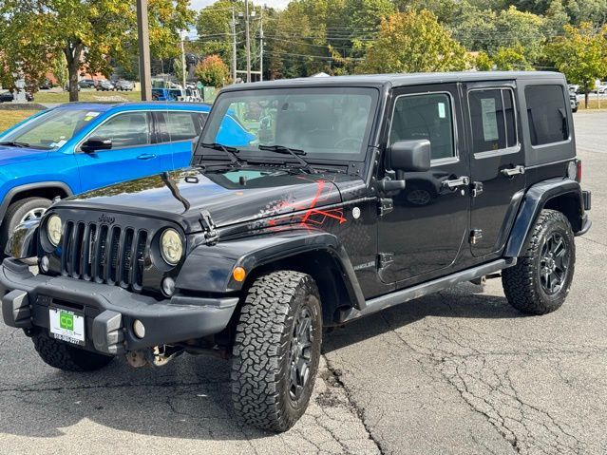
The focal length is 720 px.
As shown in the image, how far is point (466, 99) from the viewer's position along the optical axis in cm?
513

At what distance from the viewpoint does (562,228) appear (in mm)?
5823

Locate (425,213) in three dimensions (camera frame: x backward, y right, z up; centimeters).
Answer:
(-470, 79, 9)

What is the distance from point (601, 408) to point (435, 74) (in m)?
2.44

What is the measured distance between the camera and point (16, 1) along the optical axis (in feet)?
68.9

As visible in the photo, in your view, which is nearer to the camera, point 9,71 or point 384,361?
point 384,361

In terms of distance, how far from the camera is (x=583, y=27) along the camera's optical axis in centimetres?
6718

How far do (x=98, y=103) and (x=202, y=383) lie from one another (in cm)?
524

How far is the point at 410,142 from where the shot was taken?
4281 millimetres

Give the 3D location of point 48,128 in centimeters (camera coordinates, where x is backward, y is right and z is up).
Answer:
(-835, -293, 114)

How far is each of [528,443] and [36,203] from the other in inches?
230

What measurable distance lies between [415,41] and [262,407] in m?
56.1

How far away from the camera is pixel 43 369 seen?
4.74m

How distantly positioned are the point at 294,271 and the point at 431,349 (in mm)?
1604

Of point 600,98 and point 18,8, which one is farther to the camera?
point 600,98

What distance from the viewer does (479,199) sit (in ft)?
16.9

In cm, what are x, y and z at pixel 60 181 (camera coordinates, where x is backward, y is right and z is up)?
(-783, -263, 49)

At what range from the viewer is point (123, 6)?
68.0 feet

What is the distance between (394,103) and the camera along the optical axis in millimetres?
4574

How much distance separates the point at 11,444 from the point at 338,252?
1.96 meters

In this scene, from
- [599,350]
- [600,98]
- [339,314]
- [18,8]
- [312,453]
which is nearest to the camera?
[312,453]

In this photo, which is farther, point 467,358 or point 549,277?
point 549,277

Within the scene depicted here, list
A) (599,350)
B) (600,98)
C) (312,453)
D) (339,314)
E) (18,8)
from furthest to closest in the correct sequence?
1. (600,98)
2. (18,8)
3. (599,350)
4. (339,314)
5. (312,453)
